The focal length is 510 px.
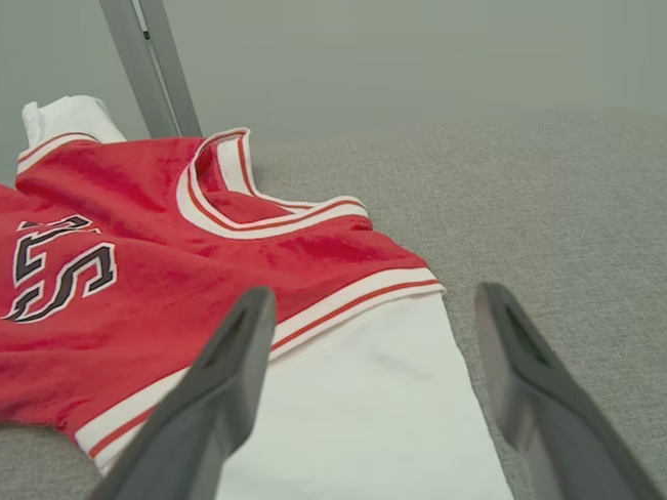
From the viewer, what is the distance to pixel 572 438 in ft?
0.224

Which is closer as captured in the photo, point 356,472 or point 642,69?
point 356,472

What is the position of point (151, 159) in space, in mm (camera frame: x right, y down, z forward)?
(-127, -63, 359)

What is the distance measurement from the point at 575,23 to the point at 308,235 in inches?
24.87

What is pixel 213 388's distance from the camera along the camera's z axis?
0.079m

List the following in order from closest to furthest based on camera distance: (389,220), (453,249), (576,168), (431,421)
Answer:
(431,421) < (453,249) < (389,220) < (576,168)

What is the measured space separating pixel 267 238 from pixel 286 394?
105mm

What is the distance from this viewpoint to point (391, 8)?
26.57 inches

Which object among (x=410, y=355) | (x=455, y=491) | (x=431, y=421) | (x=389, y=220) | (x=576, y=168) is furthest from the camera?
(x=576, y=168)

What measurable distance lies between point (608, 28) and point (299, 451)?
76.0 cm

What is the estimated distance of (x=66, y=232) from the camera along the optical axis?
0.887ft

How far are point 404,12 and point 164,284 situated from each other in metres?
0.577

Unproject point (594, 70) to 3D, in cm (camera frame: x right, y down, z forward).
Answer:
(38.7, -26.6, 73.0)

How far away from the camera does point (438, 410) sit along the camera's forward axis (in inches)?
7.46

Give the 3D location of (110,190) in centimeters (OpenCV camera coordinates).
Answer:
(-15.1, -4.0, 34.8)

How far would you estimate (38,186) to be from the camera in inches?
14.34

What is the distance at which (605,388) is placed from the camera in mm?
192

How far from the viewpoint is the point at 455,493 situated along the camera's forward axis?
0.539ft

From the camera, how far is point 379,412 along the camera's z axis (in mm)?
192

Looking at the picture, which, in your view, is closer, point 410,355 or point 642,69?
point 410,355

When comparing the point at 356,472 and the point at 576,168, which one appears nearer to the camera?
the point at 356,472

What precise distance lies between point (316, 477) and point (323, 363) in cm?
5.0

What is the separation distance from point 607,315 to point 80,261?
0.836 ft
